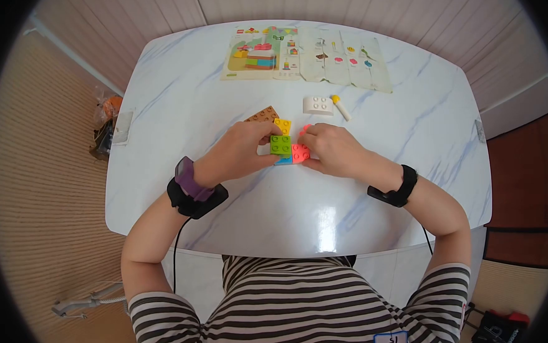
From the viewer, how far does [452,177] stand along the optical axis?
1.103ft

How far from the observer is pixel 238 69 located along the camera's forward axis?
392 mm

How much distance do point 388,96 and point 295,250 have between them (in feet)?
1.321

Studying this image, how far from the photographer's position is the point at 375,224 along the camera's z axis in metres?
0.333

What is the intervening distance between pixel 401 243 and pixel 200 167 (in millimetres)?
417

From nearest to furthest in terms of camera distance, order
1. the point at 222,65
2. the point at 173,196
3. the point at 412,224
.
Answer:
the point at 173,196 → the point at 412,224 → the point at 222,65

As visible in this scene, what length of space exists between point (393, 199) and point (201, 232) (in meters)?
0.342

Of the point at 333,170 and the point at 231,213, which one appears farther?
the point at 231,213

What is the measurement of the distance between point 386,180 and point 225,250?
0.306 meters

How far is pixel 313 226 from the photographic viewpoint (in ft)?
1.109

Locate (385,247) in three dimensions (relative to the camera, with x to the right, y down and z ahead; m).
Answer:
(0.235, 0.161, 0.333)

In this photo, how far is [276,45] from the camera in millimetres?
399

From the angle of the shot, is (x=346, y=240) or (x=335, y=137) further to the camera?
(x=346, y=240)

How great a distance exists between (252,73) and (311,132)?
8.45 inches

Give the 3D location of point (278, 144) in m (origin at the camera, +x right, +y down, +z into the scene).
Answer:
(0.007, -0.041, 0.294)

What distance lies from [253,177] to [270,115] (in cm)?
12.3

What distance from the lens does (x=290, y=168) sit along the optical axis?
35.0cm

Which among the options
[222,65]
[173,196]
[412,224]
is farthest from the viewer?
[222,65]

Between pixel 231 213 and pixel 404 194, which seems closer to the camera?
pixel 404 194

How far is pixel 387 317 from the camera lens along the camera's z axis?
0.530 feet

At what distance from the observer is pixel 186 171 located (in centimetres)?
21.4

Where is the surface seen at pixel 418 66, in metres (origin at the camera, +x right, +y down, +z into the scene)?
(0.432, -0.316, 0.387)

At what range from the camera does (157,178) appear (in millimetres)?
356
